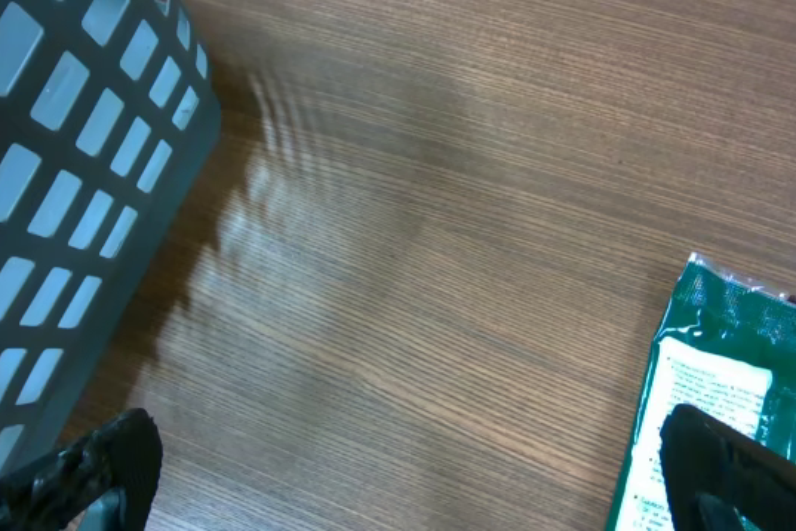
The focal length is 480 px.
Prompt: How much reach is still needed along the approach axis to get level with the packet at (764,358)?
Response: The packet at (764,358) is 12.0 centimetres ahead.

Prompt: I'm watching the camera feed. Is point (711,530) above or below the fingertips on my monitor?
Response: Point (711,530) appears below the fingertips in the photo.

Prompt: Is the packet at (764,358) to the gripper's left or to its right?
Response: My answer: right.

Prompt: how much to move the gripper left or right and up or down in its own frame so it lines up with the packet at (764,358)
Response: Move 17.3 centimetres right and 7.1 centimetres down.

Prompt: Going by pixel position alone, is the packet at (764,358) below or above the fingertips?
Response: In the photo, the packet at (764,358) is above the fingertips.

